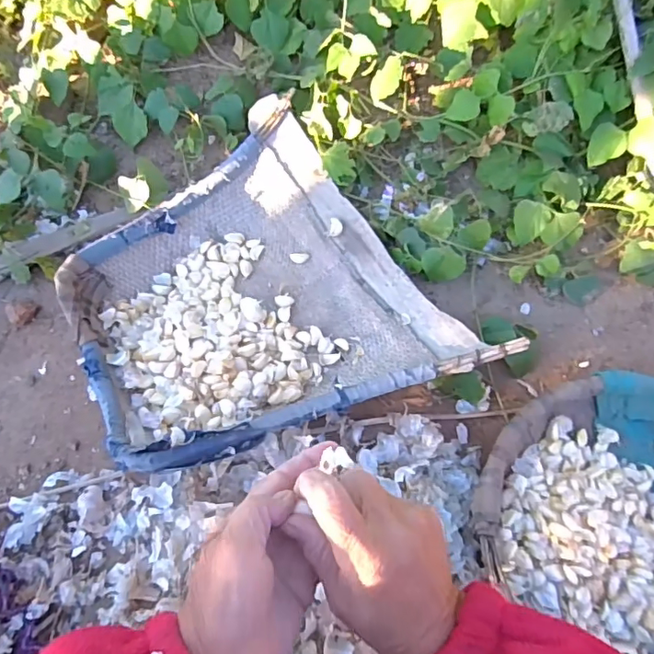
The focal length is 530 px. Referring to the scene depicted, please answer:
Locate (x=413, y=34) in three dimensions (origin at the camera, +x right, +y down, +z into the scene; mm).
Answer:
(162, -566, 1038)

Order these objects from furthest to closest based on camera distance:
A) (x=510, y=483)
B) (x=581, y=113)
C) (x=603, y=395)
(x=581, y=113)
(x=603, y=395)
(x=510, y=483)

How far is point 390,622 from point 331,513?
67 mm

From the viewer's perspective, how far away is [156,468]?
0.664m

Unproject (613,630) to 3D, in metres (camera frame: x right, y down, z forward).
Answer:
(0.360, 0.387, 0.712)

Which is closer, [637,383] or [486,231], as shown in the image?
[637,383]

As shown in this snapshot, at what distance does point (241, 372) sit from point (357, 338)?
197 millimetres

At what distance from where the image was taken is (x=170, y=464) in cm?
67.1

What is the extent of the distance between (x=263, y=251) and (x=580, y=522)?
2.049 feet

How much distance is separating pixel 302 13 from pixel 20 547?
1.058m

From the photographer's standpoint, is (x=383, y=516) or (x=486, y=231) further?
(x=486, y=231)

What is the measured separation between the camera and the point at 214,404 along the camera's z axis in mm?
774

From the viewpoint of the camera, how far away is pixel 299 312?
2.911 feet

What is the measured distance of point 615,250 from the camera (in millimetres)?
942

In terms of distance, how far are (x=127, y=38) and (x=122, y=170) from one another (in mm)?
248

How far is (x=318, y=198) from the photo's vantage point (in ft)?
3.124

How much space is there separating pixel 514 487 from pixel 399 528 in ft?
1.610

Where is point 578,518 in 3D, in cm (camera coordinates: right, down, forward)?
(32.6, 25.2, 73.1)

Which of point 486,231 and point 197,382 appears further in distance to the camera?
point 486,231

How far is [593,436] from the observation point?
2.671 feet

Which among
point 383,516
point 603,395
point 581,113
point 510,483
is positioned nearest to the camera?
point 383,516

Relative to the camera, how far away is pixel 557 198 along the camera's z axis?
0.909 meters

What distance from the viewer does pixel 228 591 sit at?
0.266 metres
